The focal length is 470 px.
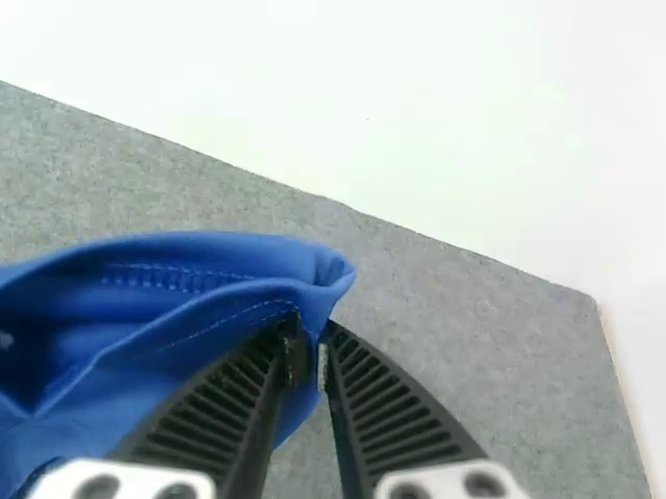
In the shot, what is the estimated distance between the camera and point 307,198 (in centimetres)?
57.2

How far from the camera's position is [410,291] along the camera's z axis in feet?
1.789

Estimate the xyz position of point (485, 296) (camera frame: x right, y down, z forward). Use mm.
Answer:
(177, 58, 586)

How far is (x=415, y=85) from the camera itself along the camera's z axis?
0.472 m

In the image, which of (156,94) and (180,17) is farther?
(156,94)

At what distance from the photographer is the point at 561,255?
62.1cm

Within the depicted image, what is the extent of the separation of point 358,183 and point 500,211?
0.177 m

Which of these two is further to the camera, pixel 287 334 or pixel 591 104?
pixel 591 104

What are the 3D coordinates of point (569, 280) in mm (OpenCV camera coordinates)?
(315, 42, 655)

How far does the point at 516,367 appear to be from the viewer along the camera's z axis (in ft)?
1.760

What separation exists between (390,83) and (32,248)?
1.195 feet

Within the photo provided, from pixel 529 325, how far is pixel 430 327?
14.7 centimetres

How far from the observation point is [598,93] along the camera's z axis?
1.488ft

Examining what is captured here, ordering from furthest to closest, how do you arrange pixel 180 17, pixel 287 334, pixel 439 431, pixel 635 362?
pixel 635 362 → pixel 180 17 → pixel 287 334 → pixel 439 431

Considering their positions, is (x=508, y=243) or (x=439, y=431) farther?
(x=508, y=243)

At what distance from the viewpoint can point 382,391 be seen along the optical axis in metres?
0.100

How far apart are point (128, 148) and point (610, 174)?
0.528 metres

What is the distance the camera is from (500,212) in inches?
22.71

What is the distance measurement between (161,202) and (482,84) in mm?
345

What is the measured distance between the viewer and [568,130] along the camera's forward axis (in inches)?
19.10

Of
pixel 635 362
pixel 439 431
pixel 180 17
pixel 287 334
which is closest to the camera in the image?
pixel 439 431

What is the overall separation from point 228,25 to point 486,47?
24.2cm

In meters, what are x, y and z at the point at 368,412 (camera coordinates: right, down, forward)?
(0.005, 0.033, 0.095)
